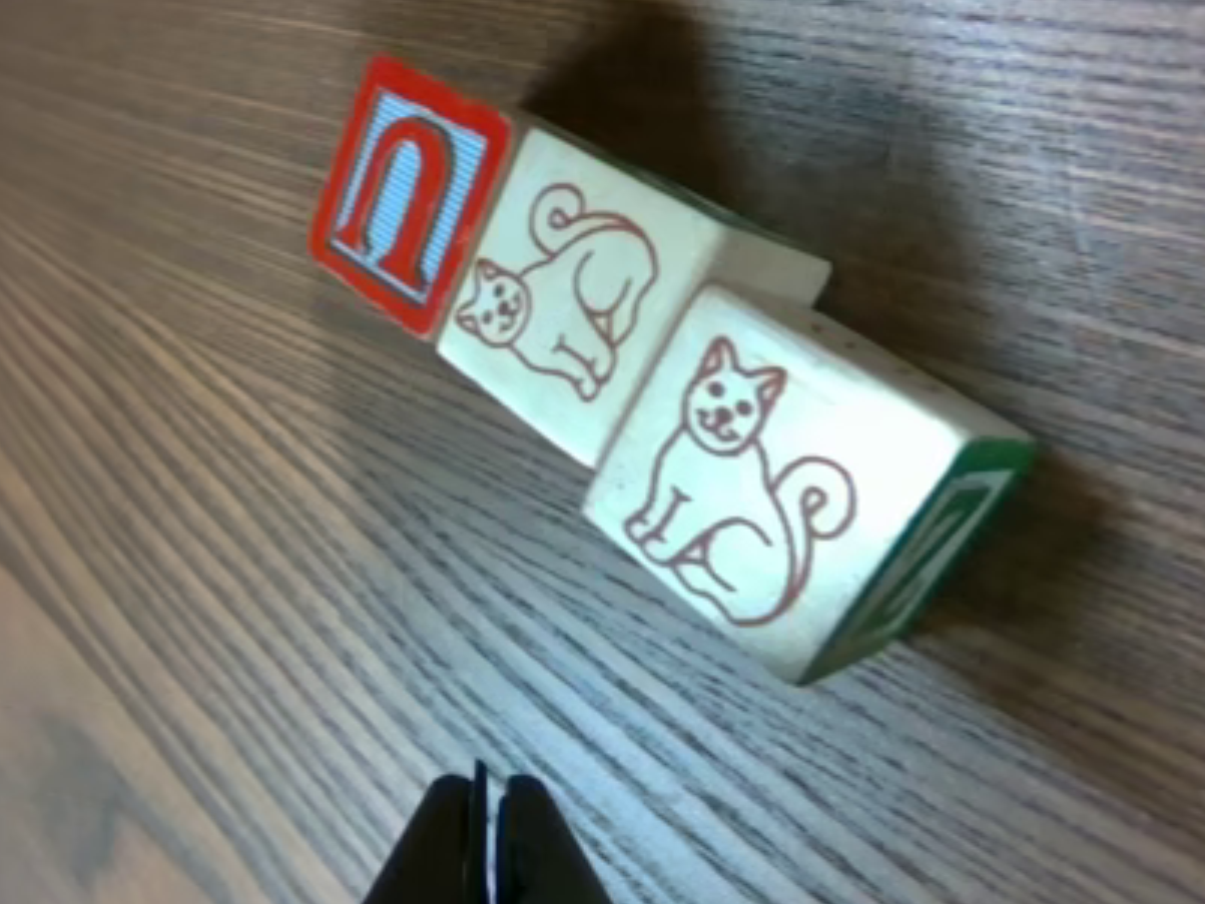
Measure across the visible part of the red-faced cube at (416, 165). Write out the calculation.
True size ≈ 2.9 cm
Opposite edges: (364, 293), (448, 87)
Apparent size = √((448 - 364)² + (293 - 87)²) = 222 px
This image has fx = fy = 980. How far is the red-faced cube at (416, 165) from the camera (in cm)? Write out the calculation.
Distance from the camera = focal length · true size / apparent size = 980 · 2.9 / 222 = 12.8 cm
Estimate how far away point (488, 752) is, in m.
0.160
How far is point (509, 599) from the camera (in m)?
0.156
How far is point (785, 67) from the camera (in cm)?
12.4
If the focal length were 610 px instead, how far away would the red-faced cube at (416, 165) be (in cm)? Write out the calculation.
Distance from the camera = focal length · true size / apparent size = 610 · 2.9 / 222 = 8.0 cm
